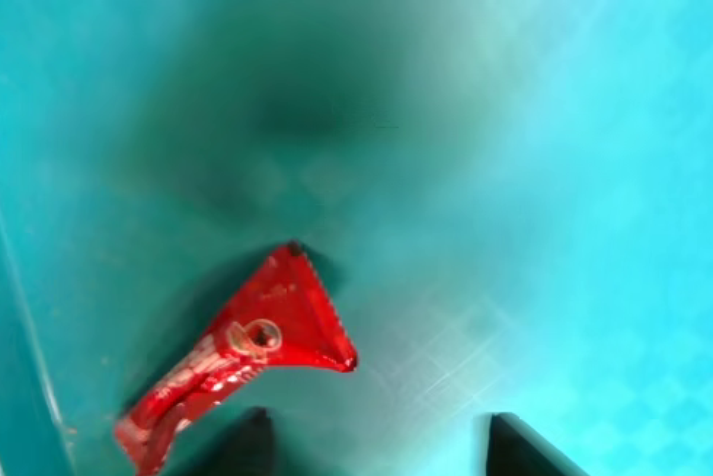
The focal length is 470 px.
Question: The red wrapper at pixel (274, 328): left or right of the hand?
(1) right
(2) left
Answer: 2

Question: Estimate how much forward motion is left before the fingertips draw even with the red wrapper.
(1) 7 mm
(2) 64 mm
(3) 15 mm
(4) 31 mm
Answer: 4

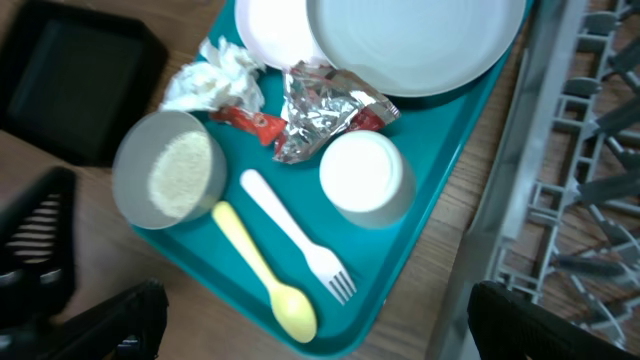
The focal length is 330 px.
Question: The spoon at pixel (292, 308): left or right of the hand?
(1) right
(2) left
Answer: 2

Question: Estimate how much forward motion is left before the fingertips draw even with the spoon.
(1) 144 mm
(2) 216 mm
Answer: 1

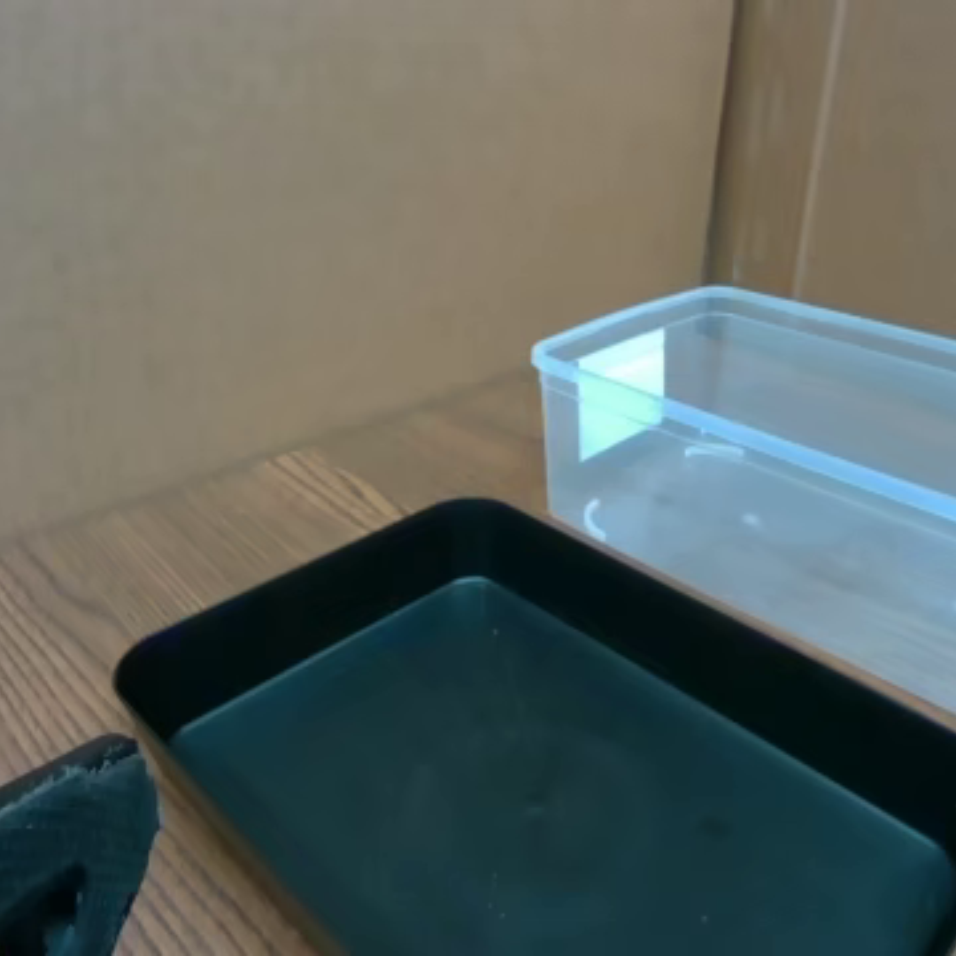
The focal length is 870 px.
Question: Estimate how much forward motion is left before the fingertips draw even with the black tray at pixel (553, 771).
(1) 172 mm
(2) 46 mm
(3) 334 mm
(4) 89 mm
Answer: 1

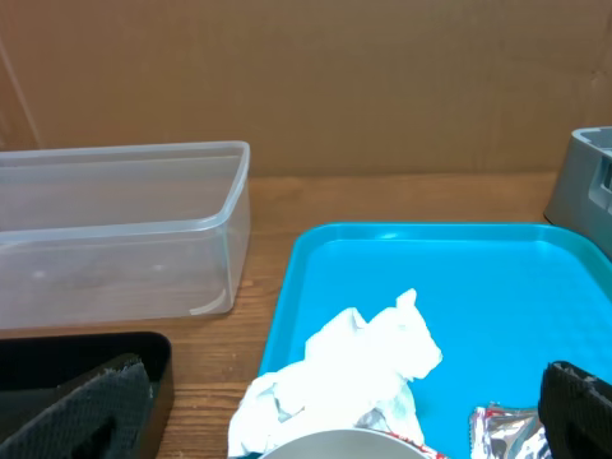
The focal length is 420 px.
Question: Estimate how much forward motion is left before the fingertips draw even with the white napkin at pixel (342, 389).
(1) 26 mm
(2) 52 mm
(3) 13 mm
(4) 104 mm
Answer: 4

